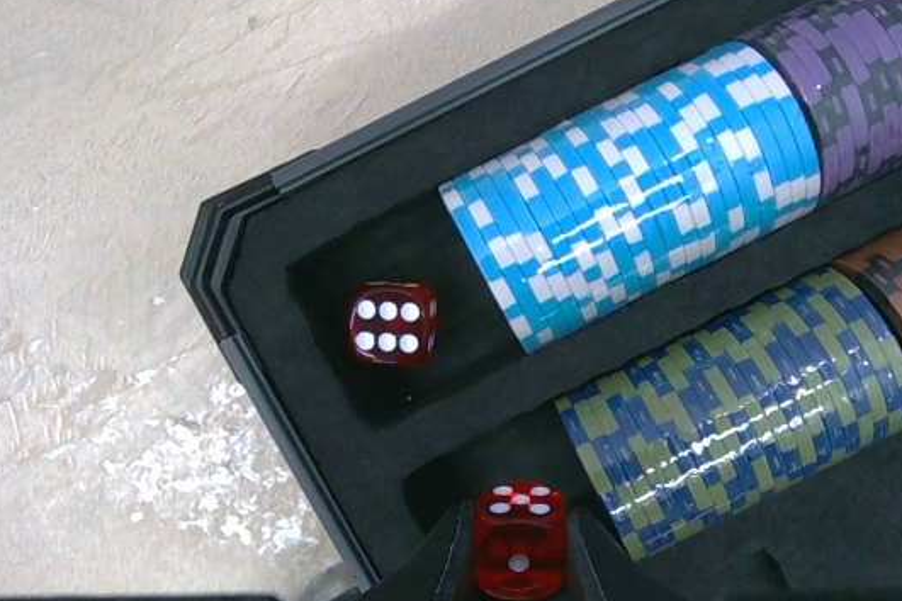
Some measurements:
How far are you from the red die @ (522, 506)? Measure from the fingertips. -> 0.5 centimeters
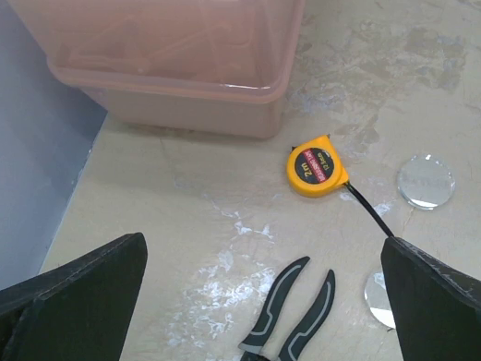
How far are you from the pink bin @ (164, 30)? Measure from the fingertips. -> 20.7 centimeters
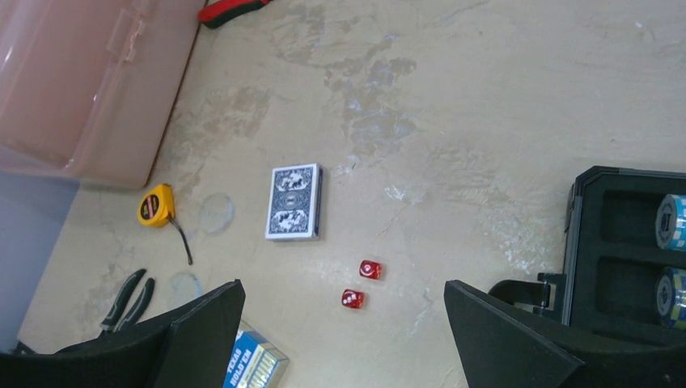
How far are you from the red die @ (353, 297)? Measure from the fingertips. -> 22.5 centimeters
